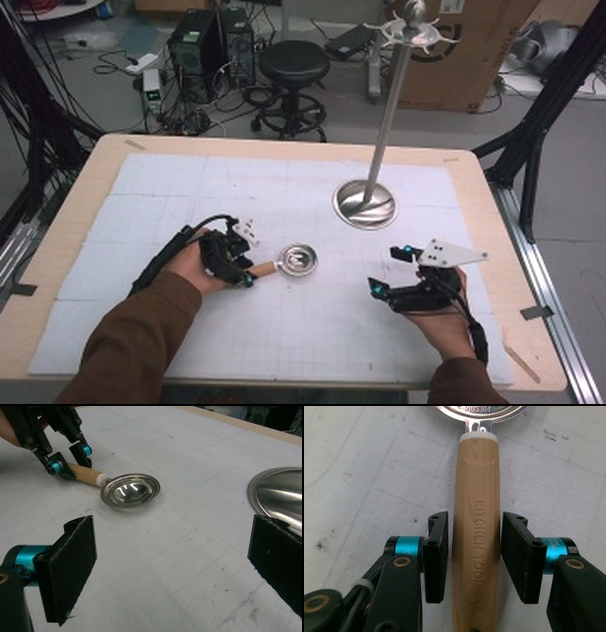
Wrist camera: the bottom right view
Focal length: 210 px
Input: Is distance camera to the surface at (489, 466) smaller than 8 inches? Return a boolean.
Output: True
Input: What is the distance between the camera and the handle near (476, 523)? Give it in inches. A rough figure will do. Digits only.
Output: 4
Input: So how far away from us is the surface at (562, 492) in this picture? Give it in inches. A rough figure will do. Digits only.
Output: 5
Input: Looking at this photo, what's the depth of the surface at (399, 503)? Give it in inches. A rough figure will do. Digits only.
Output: 5
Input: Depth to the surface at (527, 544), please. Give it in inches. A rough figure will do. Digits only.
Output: 3
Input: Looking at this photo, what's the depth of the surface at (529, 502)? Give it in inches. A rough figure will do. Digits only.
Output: 5
